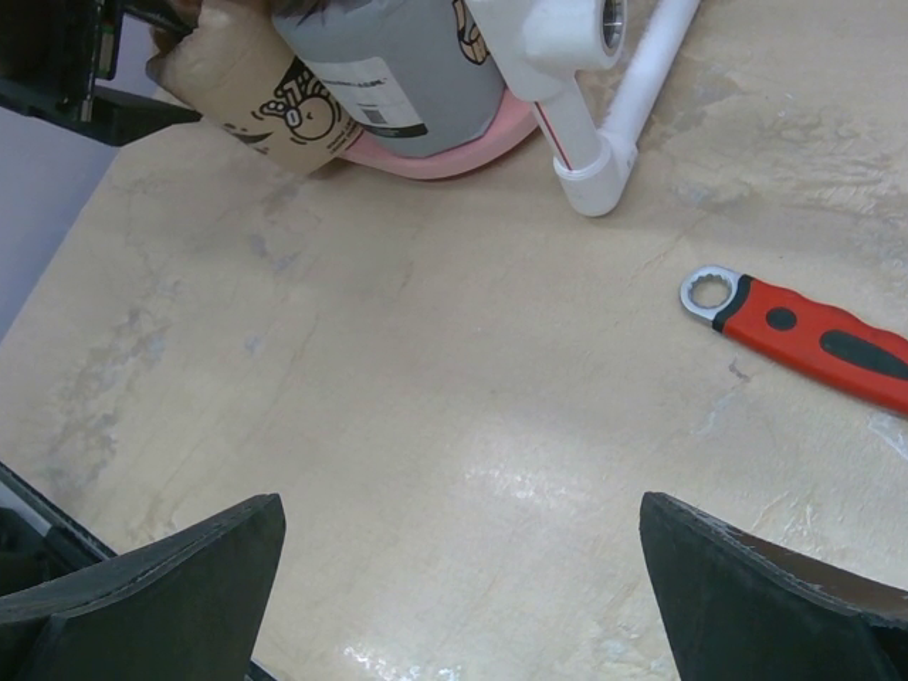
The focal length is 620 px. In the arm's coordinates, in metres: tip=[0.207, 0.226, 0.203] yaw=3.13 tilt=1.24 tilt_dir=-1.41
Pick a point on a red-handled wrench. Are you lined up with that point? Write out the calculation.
Red-handled wrench: pixel (795, 329)
Where the gripper would land if lowered vertically: (625, 578)
Error right in the picture ~ 0.100 m
Error up in the picture ~ 0.107 m
Picture right, in the arm's axes = (cos(yaw), sin(yaw)) = (cos(3.13), sin(3.13)) = (-1.000, 0.012)
Picture up, in the arm's axes = (-sin(yaw), cos(yaw)) = (-0.012, -1.000)
Move = error right * picture right + error up * picture up = 0.100 * (-1.000, 0.012) + 0.107 * (-0.012, -1.000) = (-0.101, -0.106) m
New position = tip + move = (0.207, 0.226) + (-0.101, -0.106) = (0.106, 0.120) m
Distance to move = sqrt((-0.101)**2 + (-0.106)**2) = 0.146 m
Lined up (within 0.02 m)? 0.146 >= 0.02, so no
